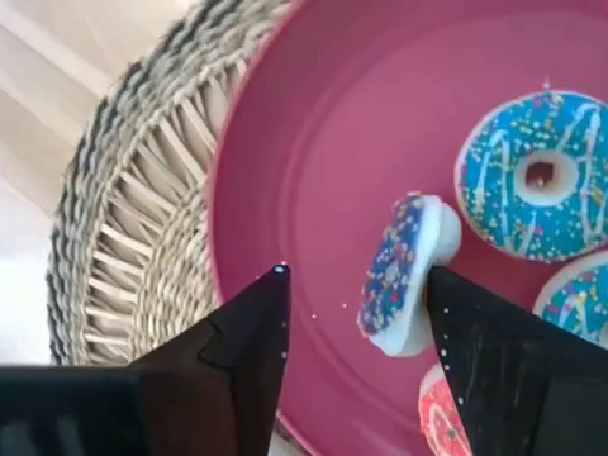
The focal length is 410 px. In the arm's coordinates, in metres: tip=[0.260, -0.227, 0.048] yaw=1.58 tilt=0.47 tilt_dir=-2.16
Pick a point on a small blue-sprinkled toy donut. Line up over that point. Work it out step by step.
Small blue-sprinkled toy donut: at (403, 271)
Spot straight below the gripper: (369, 286)
Gap right in the image ≈ 0.010 m
Gap up in the image ≈ 0.006 m
Image right, in the arm's axes = (cos(yaw), sin(yaw)) = (cos(1.58), sin(1.58)) = (-0.009, 1.000)
Image up, in the arm's axes = (-sin(yaw), cos(yaw)) = (-1.000, -0.009)
Move = gap right × image right + gap up × image up = 0.010 × (-0.009, 1.000) + 0.006 × (-1.000, -0.009) = (-0.006, 0.010) m
Goal = tip + move = (0.260, -0.227) + (-0.006, 0.010) = (0.254, -0.217) m
Distance to move = √((-0.006)² + 0.010²) = 0.012 m
Lined up already (within 0.02 m)? 0.012 < 0.02, so yes
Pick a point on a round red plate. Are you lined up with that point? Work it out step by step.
Round red plate: at (333, 141)
Spot straight below the gripper: (369, 286)
Gap right in the image ≈ -0.023 m
Gap up in the image ≈ 0.045 m
Image right, in the arm's axes = (cos(yaw), sin(yaw)) = (cos(1.58), sin(1.58)) = (-0.009, 1.000)
Image up, in the arm's axes = (-sin(yaw), cos(yaw)) = (-1.000, -0.009)
Move = gap right × image right + gap up × image up = -0.023 × (-0.009, 1.000) + 0.045 × (-1.000, -0.009) = (-0.045, -0.023) m
Goal = tip + move = (0.260, -0.227) + (-0.045, -0.023) = (0.215, -0.250) m
Distance to move = √((-0.045)² + (-0.023)²) = 0.051 m
Lined up (within 0.02 m)? 0.051 ≥ 0.02, so no
